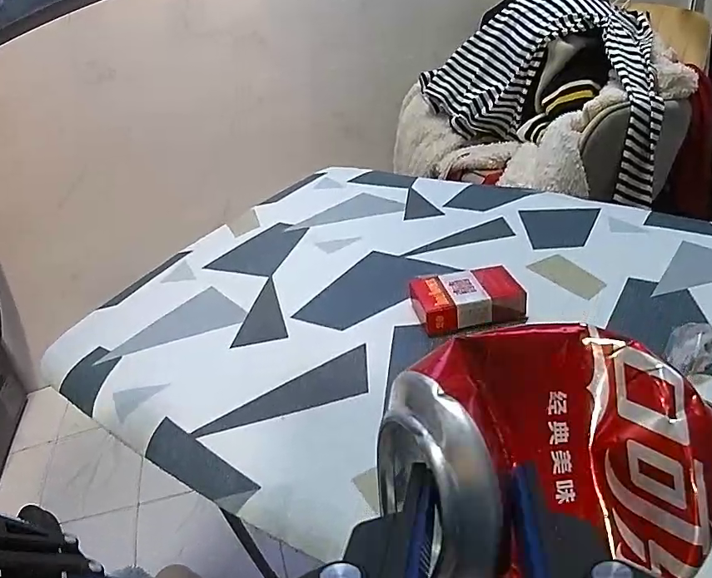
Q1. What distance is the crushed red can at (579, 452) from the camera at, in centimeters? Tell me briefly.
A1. Close to 11.9 cm.

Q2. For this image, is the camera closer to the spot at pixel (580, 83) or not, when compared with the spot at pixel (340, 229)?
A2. No.

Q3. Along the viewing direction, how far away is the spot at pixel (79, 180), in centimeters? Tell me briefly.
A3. About 118.2 cm.

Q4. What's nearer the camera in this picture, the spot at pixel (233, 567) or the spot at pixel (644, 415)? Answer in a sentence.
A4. The spot at pixel (644, 415) is closest.

